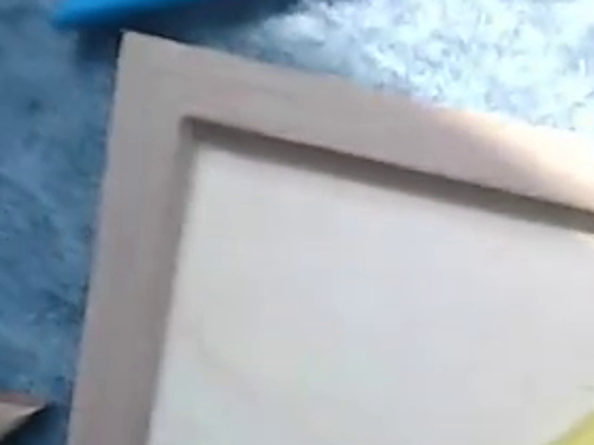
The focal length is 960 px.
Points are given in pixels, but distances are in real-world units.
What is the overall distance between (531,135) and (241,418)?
0.206 ft

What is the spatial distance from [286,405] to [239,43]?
0.055 metres

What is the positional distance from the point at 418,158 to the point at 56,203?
58 mm

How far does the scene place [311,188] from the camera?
5.78 inches

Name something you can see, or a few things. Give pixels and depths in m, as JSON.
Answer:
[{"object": "square wooden tray", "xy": [156, 299], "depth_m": 0.150}]

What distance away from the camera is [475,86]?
0.143 meters

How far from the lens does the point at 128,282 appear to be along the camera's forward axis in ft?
0.486

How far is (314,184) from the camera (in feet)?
0.482

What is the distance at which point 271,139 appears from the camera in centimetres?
14.7

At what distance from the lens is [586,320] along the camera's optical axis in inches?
5.58

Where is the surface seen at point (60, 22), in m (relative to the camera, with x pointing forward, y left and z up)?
(0.147, 0.033, 0.028)

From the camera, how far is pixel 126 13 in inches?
5.72

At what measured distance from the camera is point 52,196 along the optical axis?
157 mm

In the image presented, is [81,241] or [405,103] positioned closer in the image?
[405,103]

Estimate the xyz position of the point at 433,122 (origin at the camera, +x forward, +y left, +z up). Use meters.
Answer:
(0.136, -0.019, 0.014)

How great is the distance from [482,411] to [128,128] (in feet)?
0.221
